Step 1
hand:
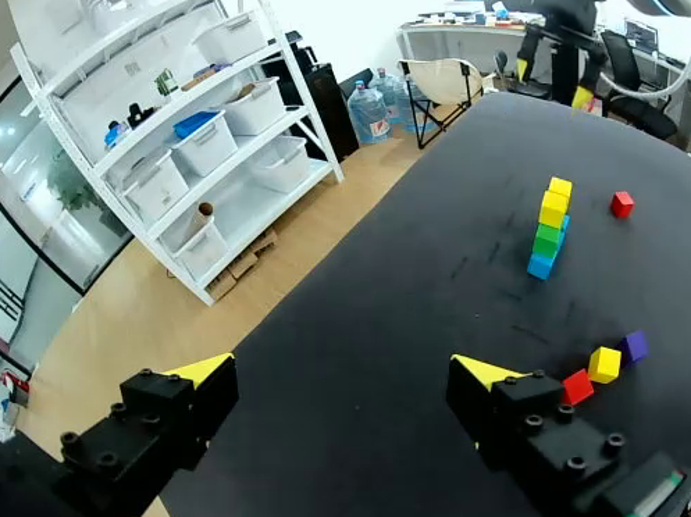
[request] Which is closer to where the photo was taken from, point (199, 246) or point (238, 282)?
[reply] Going with point (199, 246).
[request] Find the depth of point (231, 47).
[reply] The depth is 1016 mm.
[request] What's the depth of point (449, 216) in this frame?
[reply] Somewhere near 433 mm.
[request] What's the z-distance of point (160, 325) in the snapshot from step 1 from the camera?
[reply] Roughly 1508 mm.
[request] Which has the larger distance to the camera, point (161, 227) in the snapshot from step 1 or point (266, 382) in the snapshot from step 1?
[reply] The more distant is point (161, 227) in the snapshot from step 1.
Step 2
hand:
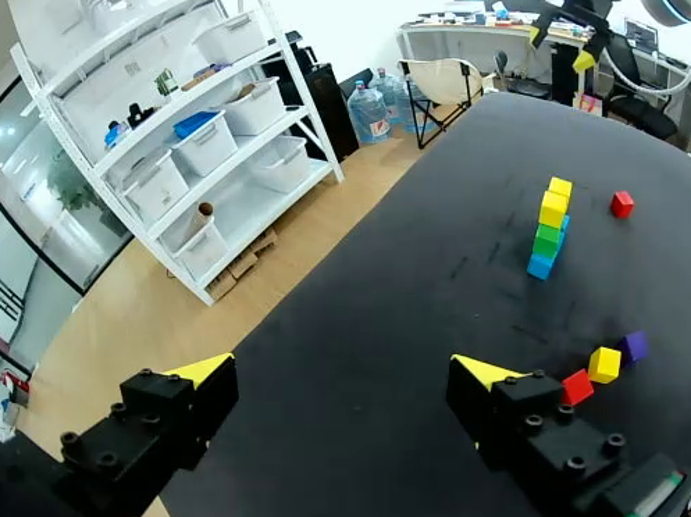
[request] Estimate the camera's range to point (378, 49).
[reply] Depth: 2131 mm.
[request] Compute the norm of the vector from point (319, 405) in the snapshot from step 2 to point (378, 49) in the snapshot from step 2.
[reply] roughly 2760 mm
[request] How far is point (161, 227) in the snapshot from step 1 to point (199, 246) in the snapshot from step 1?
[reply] Close to 237 mm.
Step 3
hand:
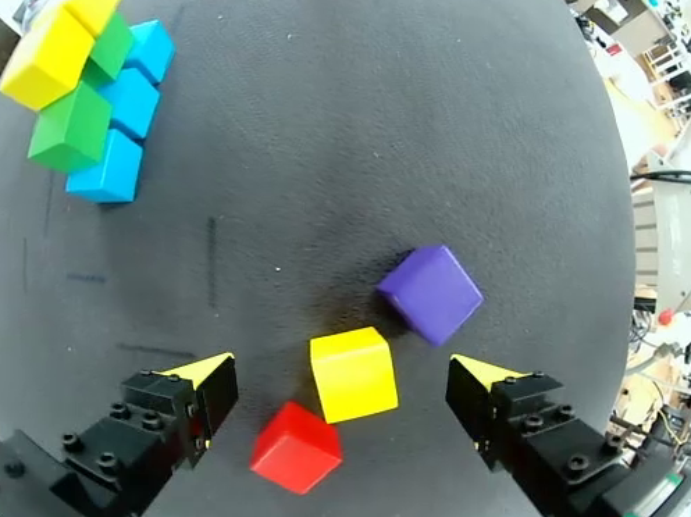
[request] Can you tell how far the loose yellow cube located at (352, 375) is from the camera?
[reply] The loose yellow cube located at (352, 375) sits about 105 mm away.
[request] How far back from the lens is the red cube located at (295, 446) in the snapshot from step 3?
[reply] 103 mm.
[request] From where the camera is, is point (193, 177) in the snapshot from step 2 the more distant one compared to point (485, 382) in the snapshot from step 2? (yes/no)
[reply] yes
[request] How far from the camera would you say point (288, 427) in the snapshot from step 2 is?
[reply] Close to 298 mm.
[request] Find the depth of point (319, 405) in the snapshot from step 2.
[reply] Around 308 mm.
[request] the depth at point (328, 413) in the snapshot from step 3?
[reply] Around 103 mm.
